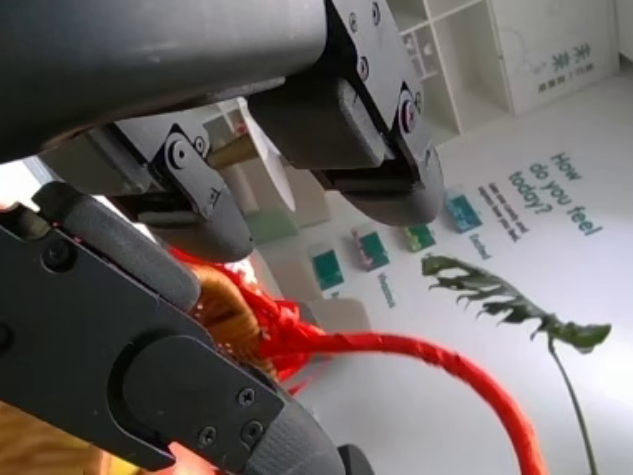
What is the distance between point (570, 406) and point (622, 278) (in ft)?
2.310

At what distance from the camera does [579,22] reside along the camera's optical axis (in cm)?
388.7

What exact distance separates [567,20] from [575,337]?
2569 mm

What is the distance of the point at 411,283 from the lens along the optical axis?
355.6 centimetres

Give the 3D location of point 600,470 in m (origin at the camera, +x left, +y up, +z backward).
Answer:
(-1.110, -0.913, -2.550)

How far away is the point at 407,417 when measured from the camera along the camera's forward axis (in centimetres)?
301.9

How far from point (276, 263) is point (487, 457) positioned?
5.233ft

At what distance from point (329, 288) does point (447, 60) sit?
1.625 meters

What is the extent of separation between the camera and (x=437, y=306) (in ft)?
11.085

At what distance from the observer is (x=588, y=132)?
378.3 centimetres

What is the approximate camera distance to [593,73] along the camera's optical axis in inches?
161.44

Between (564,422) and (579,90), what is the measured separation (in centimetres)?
224.8

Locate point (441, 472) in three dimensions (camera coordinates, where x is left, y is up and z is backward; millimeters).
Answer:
(-530, -1001, -2792)

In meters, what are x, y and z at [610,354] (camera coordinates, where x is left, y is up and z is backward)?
(-1.276, -0.509, -2.838)

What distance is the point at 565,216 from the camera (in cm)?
343.4

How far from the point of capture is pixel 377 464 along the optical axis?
115.07 inches

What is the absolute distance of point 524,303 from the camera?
202.1 cm
